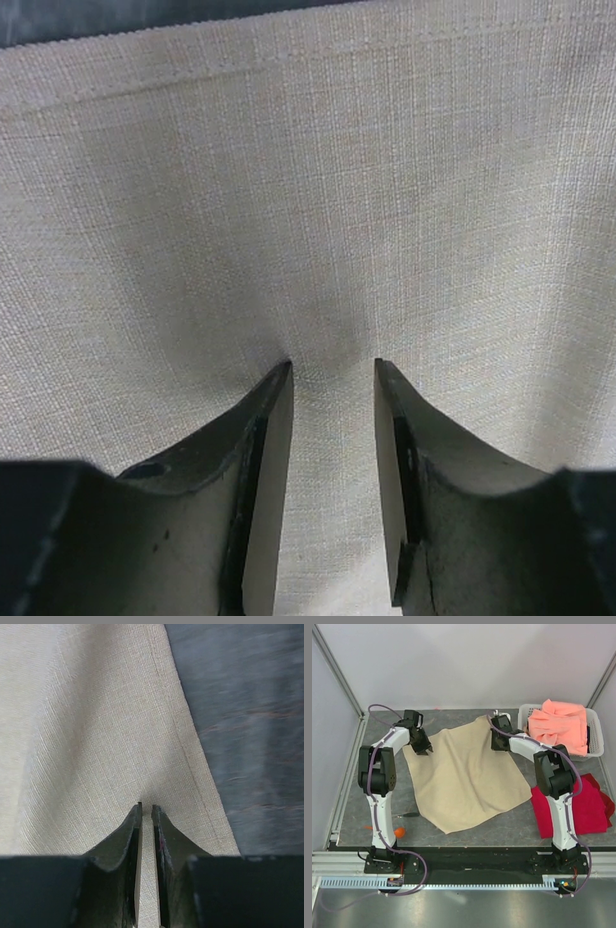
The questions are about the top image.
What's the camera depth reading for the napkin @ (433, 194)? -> approx. 13.8 centimetres
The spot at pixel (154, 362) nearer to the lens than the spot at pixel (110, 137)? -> no
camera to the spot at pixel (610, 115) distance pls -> approx. 13.8 centimetres
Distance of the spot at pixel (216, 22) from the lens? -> approx. 10.4 centimetres
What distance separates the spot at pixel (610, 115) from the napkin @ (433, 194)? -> approx. 5.7 centimetres
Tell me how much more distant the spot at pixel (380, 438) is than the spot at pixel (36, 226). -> approx. 2.1 centimetres
